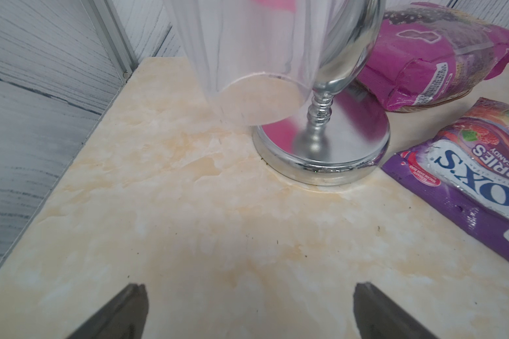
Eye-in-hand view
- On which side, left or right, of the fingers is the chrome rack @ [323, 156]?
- Right.
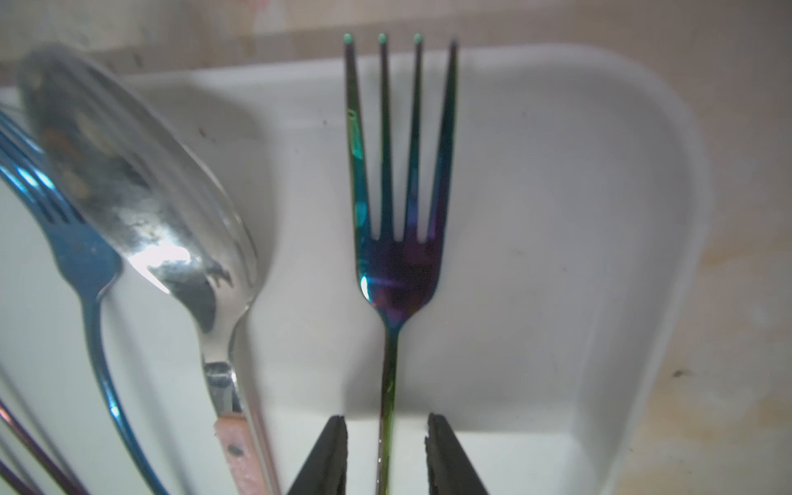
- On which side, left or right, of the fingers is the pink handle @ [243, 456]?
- Left.
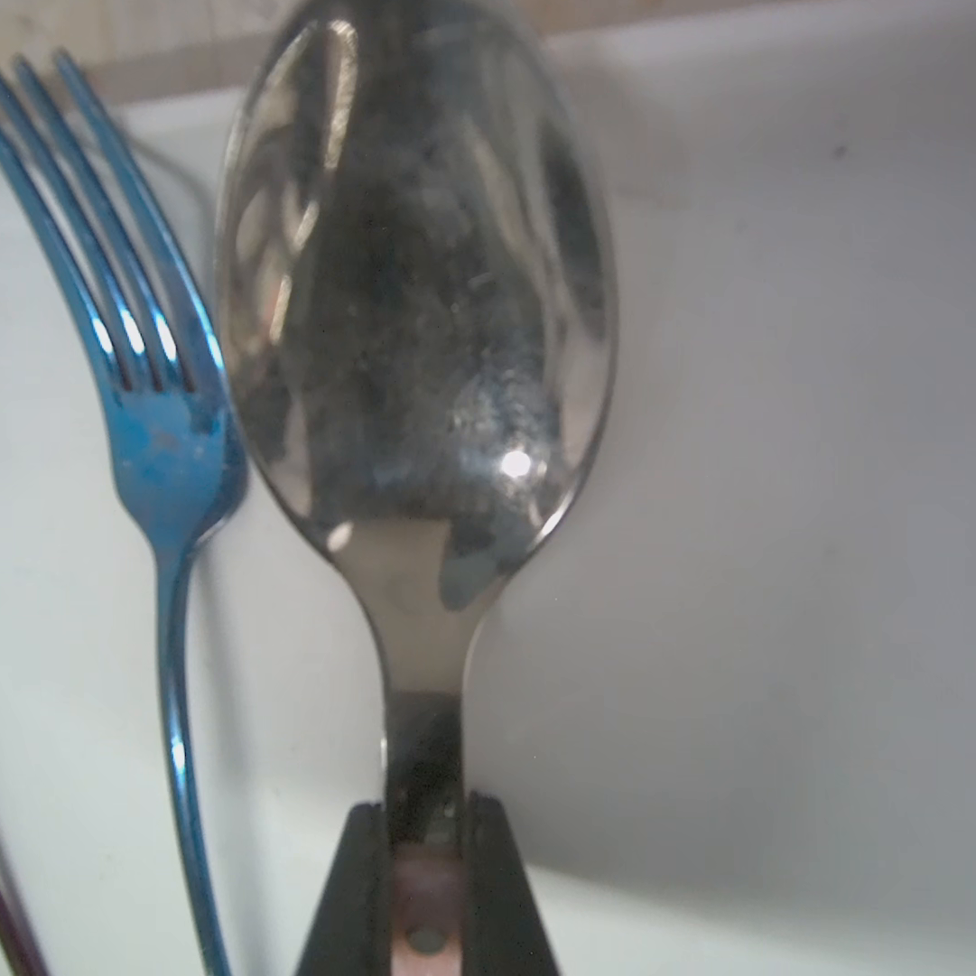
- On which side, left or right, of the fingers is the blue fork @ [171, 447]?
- Left.
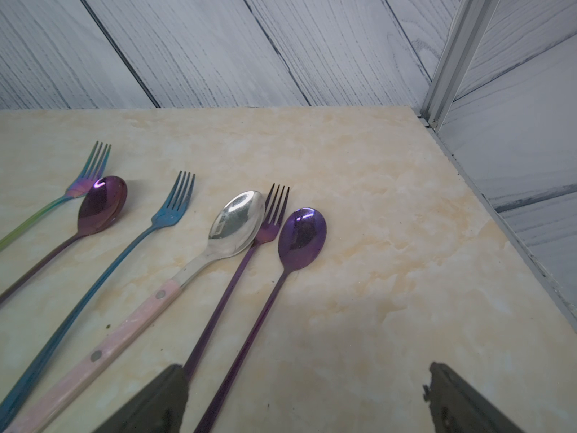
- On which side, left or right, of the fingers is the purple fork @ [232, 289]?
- Left.
